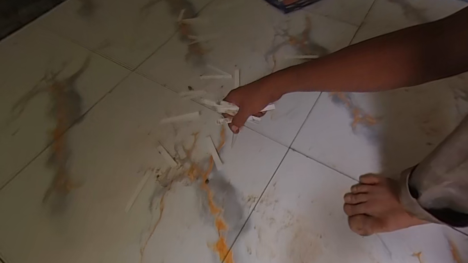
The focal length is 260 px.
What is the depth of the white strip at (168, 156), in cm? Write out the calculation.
Endpoints: (158, 145), (175, 166)
Actual size ≈ 6.3 cm
Apparent size = √((175 - 158)² + (166 - 145)²) = 27 px
Depth = focal length · actual size / apparent size = 260 · 6.3 / 27 = 60.7 cm
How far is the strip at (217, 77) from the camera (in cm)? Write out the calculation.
Endpoints: (199, 77), (232, 76)
Actual size ≈ 9.0 cm
Apparent size = √((232 - 199)² + (77 - 76)²) = 33 px
Depth = focal length · actual size / apparent size = 260 · 9.0 / 33 = 70.9 cm
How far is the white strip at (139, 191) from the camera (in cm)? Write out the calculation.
Endpoints: (151, 169), (125, 211)
Actual size ≈ 10.7 cm
Apparent size = √((151 - 125)² + (211 - 169)²) = 49 px
Depth = focal length · actual size / apparent size = 260 · 10.7 / 49 = 56.8 cm
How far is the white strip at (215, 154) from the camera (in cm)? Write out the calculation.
Endpoints: (206, 137), (221, 168)
Actual size ≈ 8.2 cm
Apparent size = √((221 - 206)² + (168 - 137)²) = 34 px
Depth = focal length · actual size / apparent size = 260 · 8.2 / 34 = 62.7 cm
